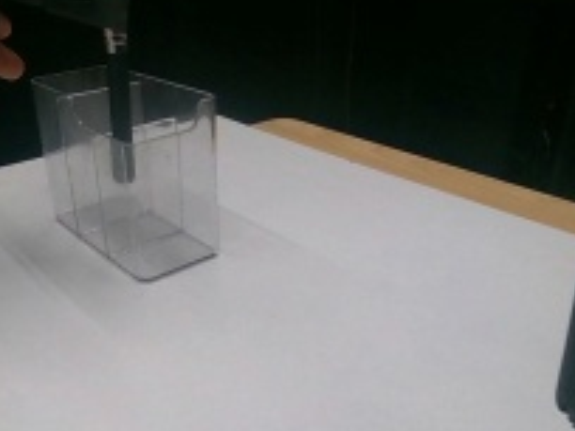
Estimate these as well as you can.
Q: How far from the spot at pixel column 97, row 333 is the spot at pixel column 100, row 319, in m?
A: Roughly 0.012 m.
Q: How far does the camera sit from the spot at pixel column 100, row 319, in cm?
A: Close to 31.8 cm.
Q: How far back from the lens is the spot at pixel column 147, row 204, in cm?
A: Its depth is about 33.8 cm.
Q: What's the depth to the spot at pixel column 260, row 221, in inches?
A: It's roughly 17.2 in from the lens.
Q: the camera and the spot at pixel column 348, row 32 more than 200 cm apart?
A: nope
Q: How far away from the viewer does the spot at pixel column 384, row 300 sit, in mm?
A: About 347 mm from the camera.
